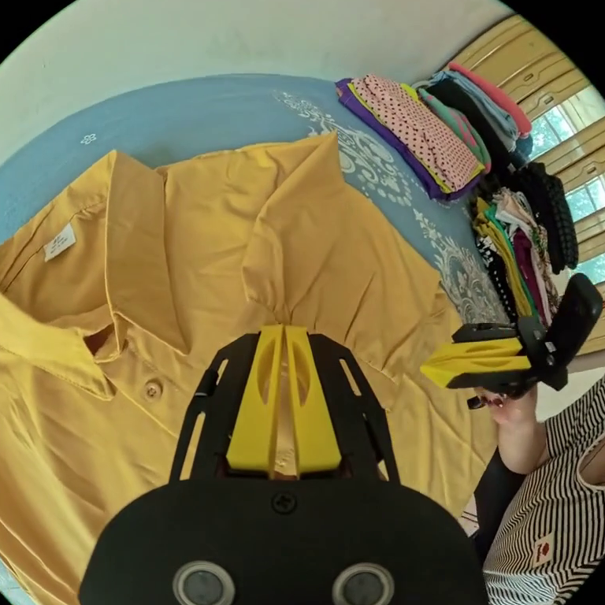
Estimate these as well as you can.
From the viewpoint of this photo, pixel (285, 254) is 216 mm away.
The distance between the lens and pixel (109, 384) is 125 mm.
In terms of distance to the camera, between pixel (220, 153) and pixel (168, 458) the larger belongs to pixel (220, 153).
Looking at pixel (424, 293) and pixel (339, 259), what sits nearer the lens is pixel (339, 259).
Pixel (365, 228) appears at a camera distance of 298 mm.
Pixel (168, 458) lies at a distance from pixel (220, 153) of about 331 mm.
